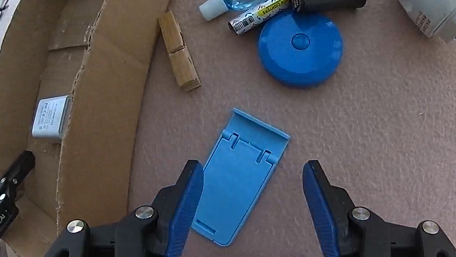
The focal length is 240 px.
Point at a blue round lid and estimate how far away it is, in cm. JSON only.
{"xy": [300, 48], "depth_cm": 13.4}
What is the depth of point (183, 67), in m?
0.15
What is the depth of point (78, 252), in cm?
5.0
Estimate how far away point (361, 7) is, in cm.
14.6
